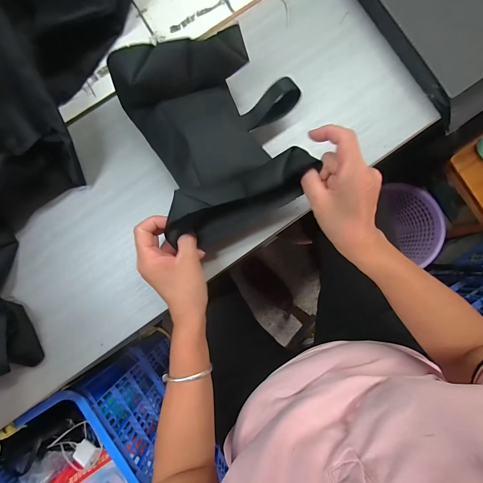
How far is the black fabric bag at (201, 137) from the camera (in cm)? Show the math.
Edges: (137, 44), (207, 249)
True span ≈ 26.2 cm
Apparent span = √((207 − 137)² + (249 − 44)²) = 217 px
Focal length ≈ 280 px
Distance from the camera = focal length × true span / apparent span = 280 × 26.2 / 217 = 33.8 cm
